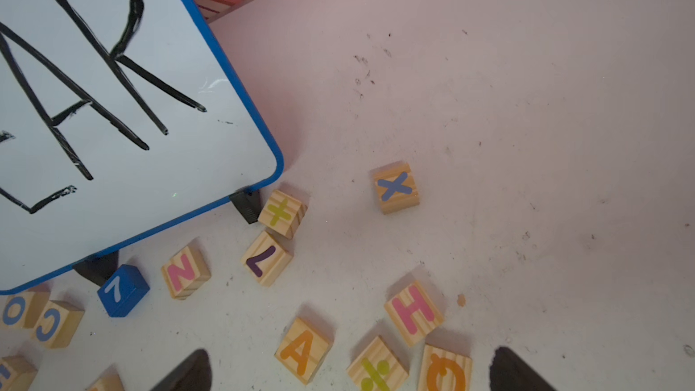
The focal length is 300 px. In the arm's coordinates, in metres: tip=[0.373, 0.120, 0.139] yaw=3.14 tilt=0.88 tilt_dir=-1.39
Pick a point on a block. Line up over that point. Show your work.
Block: pixel (301, 355)
Spot straight below the gripper: (397, 345)
Offset right in the image ≈ -0.067 m
Offset up in the image ≈ -0.006 m
Image right, in the arm's axes = (cos(yaw), sin(yaw)) = (cos(3.14), sin(3.14)) = (-1.000, 0.002)
Image up, in the arm's axes = (-sin(yaw), cos(yaw)) = (-0.002, -1.000)
Move = offset right × image right + offset up × image up = -0.067 × (-1.000, 0.002) + (-0.006) × (-0.002, -1.000) = (0.067, 0.006) m
New position = tip + move = (0.373, 0.120) + (0.067, 0.006) = (0.440, 0.126) m
Distance to move = √(0.067² + 0.006²) = 0.067 m
Lined up before moving (within 0.02 m)? 0.067 ≥ 0.02, so no
